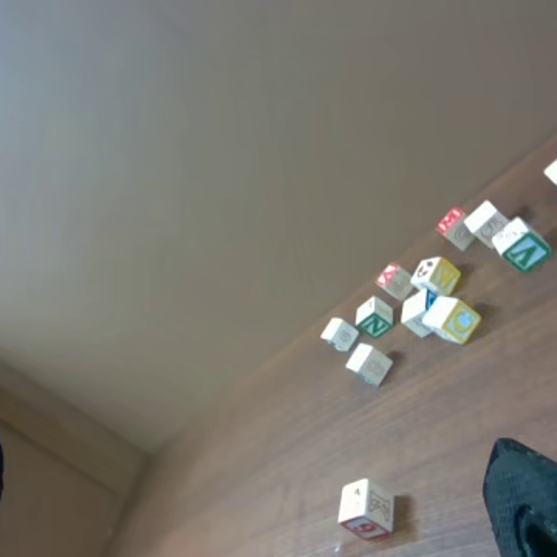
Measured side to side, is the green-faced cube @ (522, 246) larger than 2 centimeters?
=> yes
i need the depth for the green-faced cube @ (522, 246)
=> 41.5 centimeters
